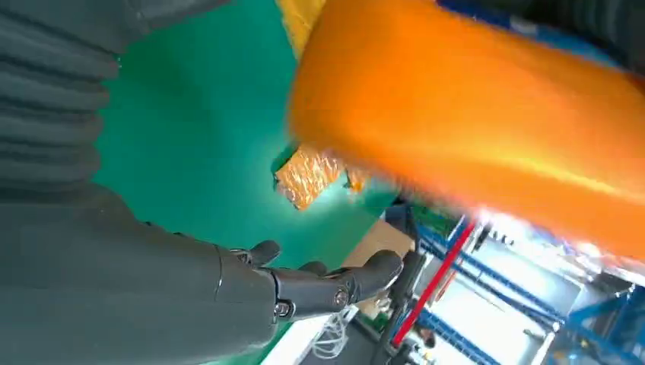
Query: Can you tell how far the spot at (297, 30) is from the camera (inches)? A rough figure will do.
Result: Its depth is about 13 in.
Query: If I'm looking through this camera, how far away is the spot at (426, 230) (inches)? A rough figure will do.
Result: 109 in, roughly.
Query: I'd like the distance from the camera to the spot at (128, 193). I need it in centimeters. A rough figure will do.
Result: About 29 cm.
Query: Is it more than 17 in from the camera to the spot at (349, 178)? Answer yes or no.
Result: yes
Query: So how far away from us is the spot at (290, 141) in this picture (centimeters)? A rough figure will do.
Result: Depth: 42 cm.
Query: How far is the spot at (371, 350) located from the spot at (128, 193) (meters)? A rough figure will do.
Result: I get 0.86 m.
